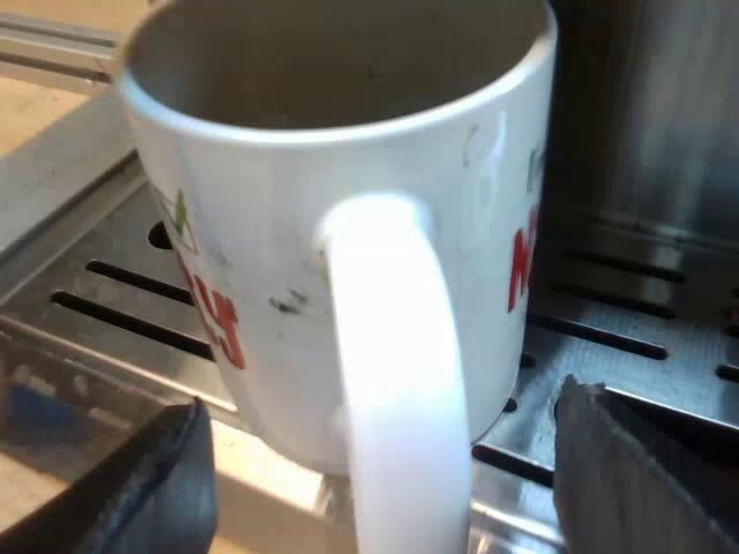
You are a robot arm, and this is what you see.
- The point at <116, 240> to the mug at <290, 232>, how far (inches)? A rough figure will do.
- Roughly 6 in.
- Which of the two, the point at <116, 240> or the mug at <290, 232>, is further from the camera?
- The point at <116, 240>.
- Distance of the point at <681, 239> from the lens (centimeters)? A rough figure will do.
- Roughly 22 cm.
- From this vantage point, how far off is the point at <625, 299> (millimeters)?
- Roughly 208 mm.
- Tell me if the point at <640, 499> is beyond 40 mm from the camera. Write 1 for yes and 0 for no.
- 1
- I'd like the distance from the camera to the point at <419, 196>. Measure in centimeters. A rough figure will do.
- Roughly 12 cm.
